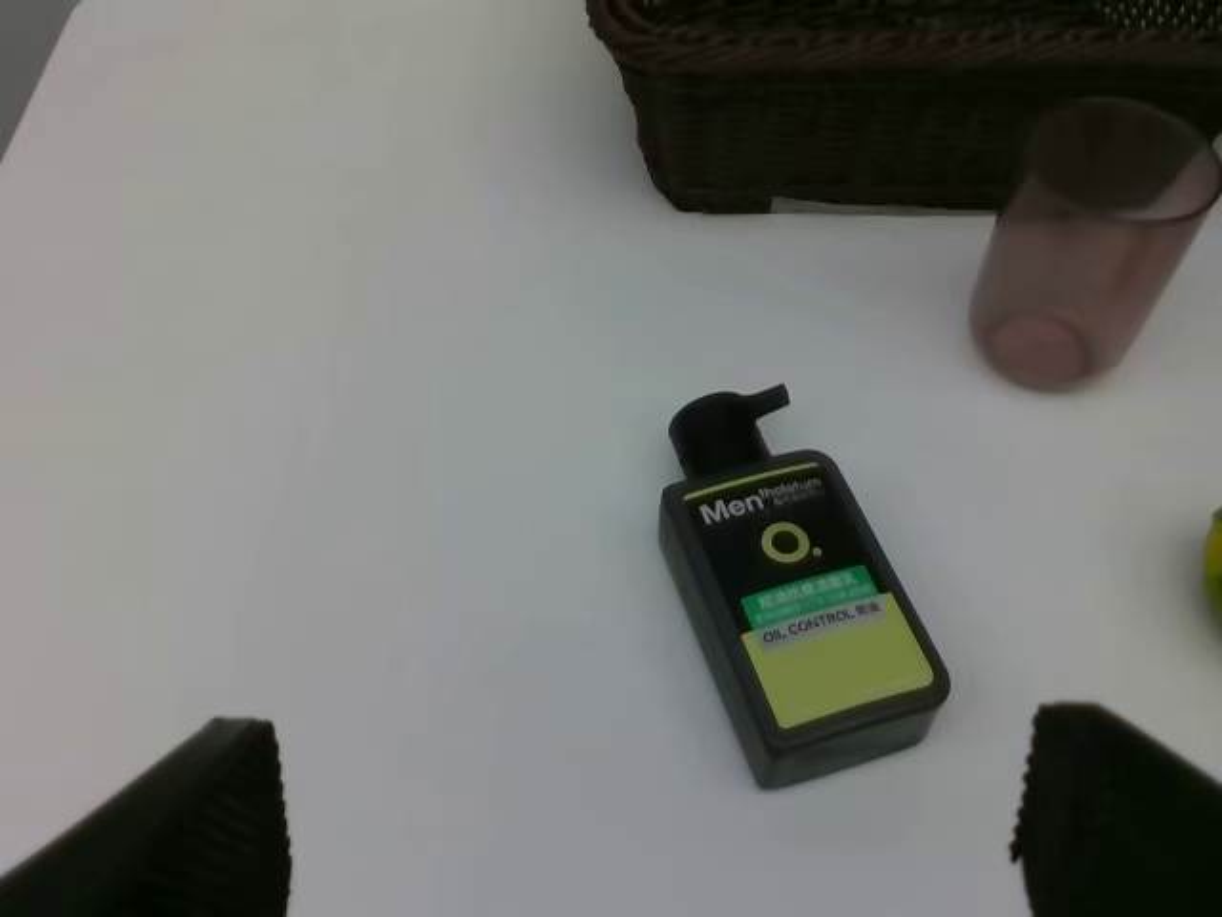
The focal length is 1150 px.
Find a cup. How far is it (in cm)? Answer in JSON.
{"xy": [1087, 245], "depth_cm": 40.6}
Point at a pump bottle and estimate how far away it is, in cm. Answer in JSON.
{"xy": [800, 621], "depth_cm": 37.5}
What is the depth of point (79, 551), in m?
0.433
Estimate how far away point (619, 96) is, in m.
0.605
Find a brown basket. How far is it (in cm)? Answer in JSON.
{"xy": [898, 96], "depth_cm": 47.5}
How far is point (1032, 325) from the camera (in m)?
0.454
